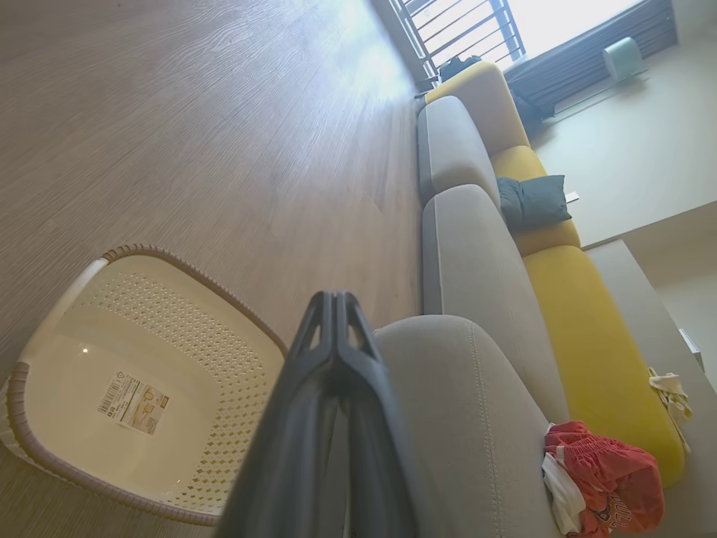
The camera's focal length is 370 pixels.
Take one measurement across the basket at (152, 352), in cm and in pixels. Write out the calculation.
True size: about 23.0 cm
Endpoints: (94, 491), (189, 265)
Apparent size = sqrt((189 - 94)^2 + (491 - 265)^2) = 245 px
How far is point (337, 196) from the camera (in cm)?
117.6
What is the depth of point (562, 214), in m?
1.858
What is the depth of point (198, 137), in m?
0.748
